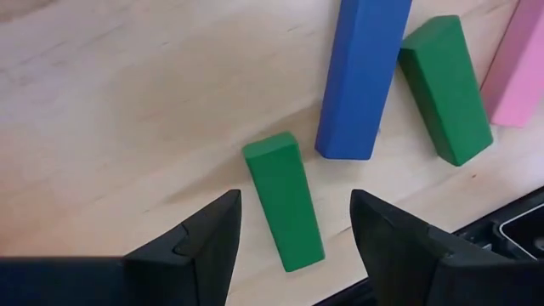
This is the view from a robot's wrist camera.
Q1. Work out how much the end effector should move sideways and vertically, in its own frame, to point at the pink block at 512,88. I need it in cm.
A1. right by 11.1cm, then up by 4.0cm

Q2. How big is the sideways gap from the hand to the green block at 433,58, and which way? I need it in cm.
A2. right by 6.2cm

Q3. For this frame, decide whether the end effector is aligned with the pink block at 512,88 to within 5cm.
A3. no

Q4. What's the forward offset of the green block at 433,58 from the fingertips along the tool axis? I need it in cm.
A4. 3.4cm

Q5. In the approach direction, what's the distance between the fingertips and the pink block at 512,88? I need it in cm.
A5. 4.5cm

